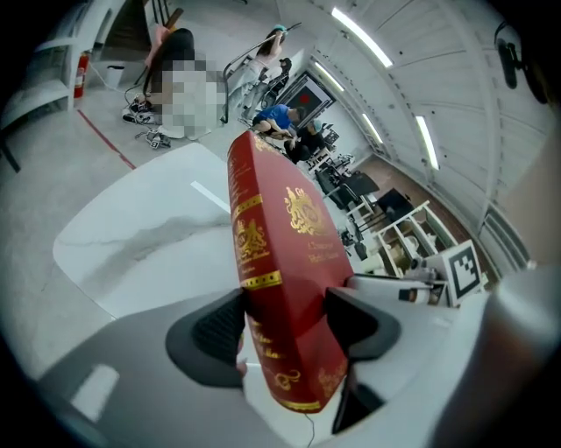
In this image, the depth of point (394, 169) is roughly 3837 mm.
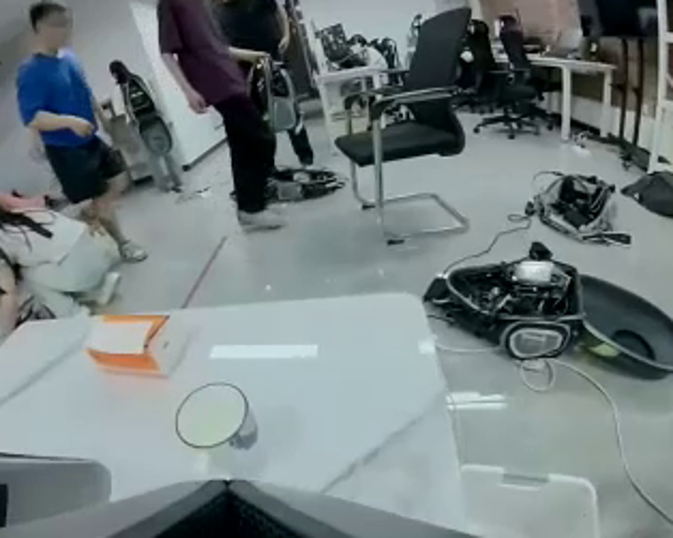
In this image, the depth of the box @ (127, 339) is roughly 397 mm.
